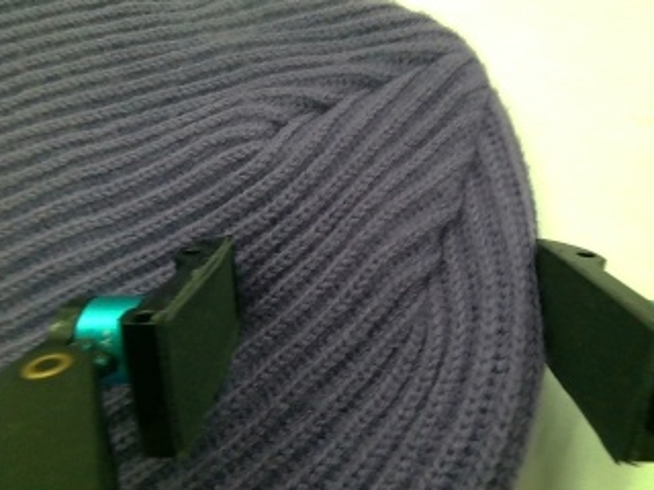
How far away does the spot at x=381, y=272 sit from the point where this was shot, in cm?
9.0 cm
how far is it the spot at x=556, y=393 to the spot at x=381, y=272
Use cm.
4.4 cm
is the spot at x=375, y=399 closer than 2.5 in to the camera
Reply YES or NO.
NO
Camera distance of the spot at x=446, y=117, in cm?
10.1 cm
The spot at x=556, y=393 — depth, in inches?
3.5 in
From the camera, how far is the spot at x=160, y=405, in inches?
2.5 in
